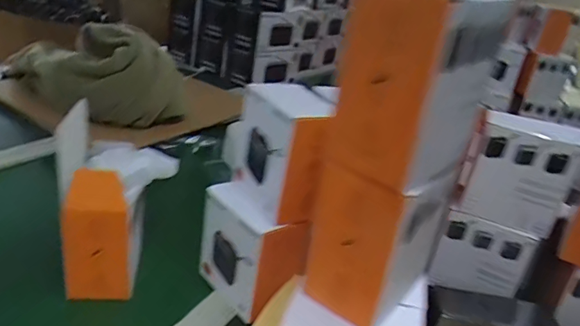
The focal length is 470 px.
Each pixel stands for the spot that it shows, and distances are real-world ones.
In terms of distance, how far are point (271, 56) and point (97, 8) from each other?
1.365 m

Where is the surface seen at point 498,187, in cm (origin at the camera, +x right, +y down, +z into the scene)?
(23.2, 2.8, 52.4)

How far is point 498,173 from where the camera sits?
1.703 ft

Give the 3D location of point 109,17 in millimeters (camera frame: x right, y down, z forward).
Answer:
(-837, -677, 2180)

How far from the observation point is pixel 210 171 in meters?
0.830

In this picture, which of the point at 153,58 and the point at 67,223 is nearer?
the point at 67,223

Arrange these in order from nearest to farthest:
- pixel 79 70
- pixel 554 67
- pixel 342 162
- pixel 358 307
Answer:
1. pixel 342 162
2. pixel 358 307
3. pixel 79 70
4. pixel 554 67

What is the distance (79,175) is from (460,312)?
0.422 metres

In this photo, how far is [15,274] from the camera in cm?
72.2

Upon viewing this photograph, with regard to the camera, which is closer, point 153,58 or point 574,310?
point 574,310

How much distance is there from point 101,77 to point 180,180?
0.220 m

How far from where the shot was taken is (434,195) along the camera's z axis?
32.2 centimetres

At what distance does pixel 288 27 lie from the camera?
124.4 cm

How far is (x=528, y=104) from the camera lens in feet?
4.270

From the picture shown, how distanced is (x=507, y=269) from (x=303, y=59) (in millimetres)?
937

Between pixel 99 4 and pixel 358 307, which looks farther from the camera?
pixel 99 4

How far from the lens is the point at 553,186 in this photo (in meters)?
0.505

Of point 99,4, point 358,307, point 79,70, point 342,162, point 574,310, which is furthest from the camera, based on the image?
point 99,4

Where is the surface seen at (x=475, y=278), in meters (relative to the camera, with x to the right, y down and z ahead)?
(0.222, 0.138, 0.564)

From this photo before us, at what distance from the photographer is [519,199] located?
1.711 feet

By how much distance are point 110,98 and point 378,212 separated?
2.123 feet

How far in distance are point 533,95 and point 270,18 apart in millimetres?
730

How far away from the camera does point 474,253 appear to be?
0.558 meters
